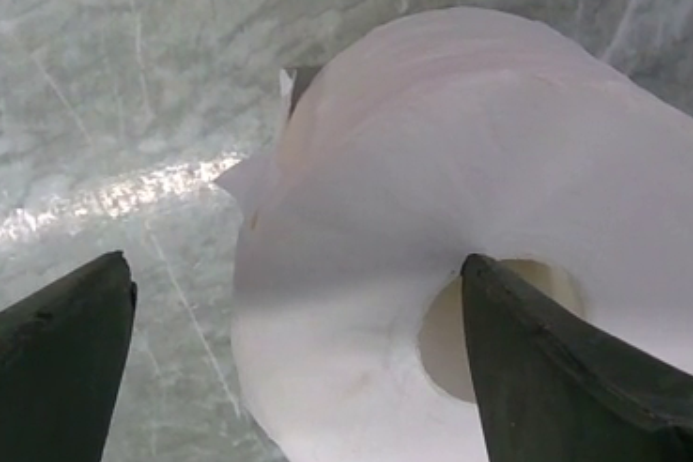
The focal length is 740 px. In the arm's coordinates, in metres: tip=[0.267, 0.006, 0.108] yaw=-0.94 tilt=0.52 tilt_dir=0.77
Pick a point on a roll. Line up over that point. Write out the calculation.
Roll: at (462, 134)
Where the gripper would land: (294, 274)
Error right in the image ≈ 0.032 m
Error up in the image ≈ 0.030 m
Image right, in the arm's axes = (cos(yaw), sin(yaw)) = (cos(-0.94), sin(-0.94)) = (0.590, -0.808)
Image up, in the arm's axes = (-sin(yaw), cos(yaw)) = (0.808, 0.590)
Move = error right × image right + error up × image up = 0.032 × (0.590, -0.808) + 0.030 × (0.808, 0.590) = (0.043, -0.008) m
Goal = tip + move = (0.267, 0.006) + (0.043, -0.008) = (0.310, -0.002) m
Distance to move = √(0.043² + (-0.008)²) = 0.044 m
Lined up to begin with (within 0.02 m)? 0.044 ≥ 0.02, so no
